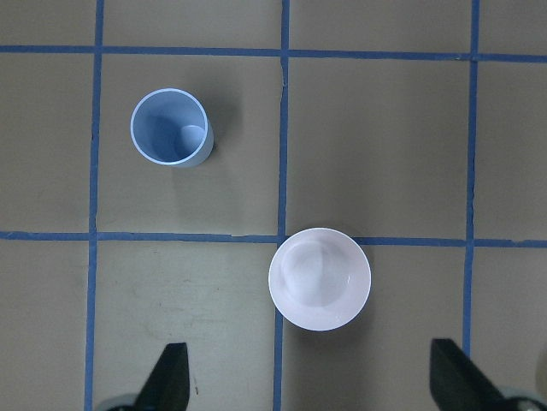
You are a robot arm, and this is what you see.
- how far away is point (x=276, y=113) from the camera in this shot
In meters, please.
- 0.509 meters.
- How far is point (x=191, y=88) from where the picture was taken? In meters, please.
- 0.510 meters.
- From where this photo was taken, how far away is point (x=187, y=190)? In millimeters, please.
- 509 millimeters.
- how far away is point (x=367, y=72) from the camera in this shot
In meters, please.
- 0.509 meters.
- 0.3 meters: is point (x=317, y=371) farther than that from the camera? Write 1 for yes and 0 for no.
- 1
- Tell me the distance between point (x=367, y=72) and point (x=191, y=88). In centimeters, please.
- 22.7 centimeters.
